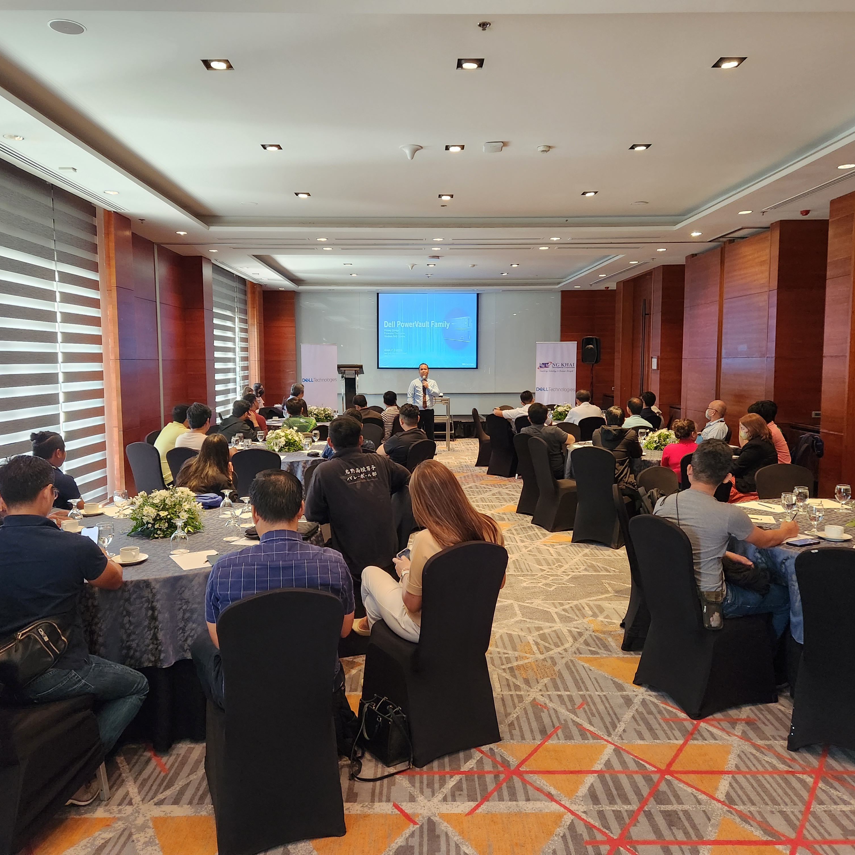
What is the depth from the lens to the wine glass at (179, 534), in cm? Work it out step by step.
Edges: (177, 518), (180, 553)
True size parallel to the image plane ≈ 17.3 cm
Size in the image = √((180 - 177)² + (553 - 518)²) = 35 px
Focal length ≈ 760 px
Depth = focal length × true size / size in the image = 760 × 17.3 / 35 = 375.7 cm
